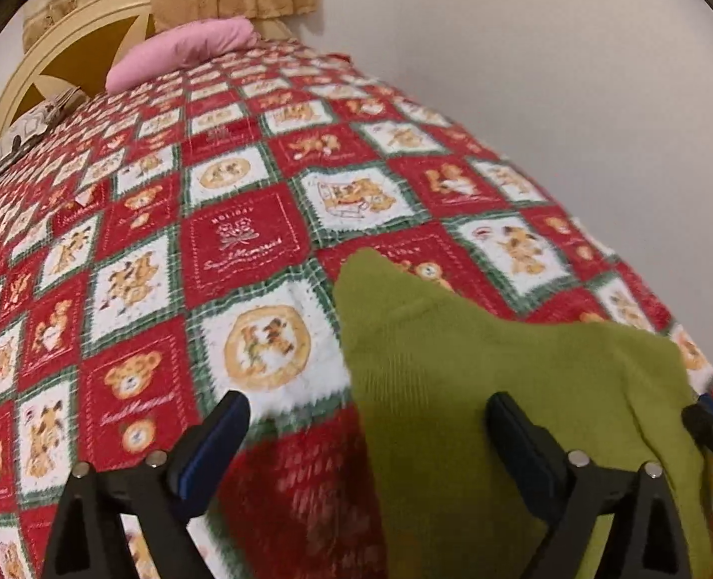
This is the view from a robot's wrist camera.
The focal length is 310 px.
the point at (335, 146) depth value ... 284 millimeters.
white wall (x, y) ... (574, 94)
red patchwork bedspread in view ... True.
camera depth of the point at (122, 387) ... 135 millimeters.
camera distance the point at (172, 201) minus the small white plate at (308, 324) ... Not in this picture.
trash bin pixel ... No trash bin in view.
